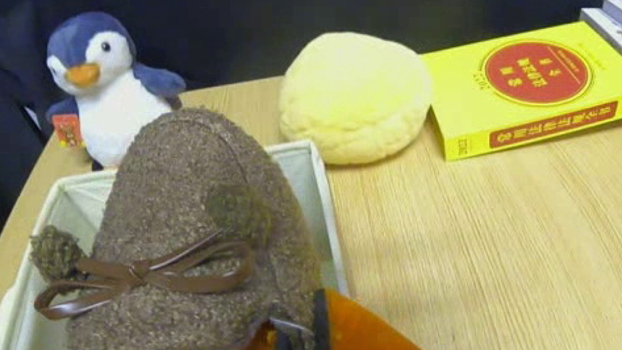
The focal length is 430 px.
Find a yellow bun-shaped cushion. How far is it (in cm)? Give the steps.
Position in the image: (357, 98)
Endpoints: (282, 82), (424, 120)
Size in pixels = sqrt((424 - 282)^2 + (120 - 82)^2) = 147 px
True size: about 15.3 cm
Depth = focal length * true size / size in pixels = 430 * 15.3 / 147 = 44.8 cm
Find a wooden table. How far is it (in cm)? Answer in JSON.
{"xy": [610, 286], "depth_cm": 28.0}
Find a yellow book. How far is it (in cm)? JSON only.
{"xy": [535, 88], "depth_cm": 44.0}
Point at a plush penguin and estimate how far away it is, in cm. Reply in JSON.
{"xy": [101, 88], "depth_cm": 44.0}
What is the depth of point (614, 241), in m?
0.32
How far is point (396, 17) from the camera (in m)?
0.66
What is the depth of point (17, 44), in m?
0.68
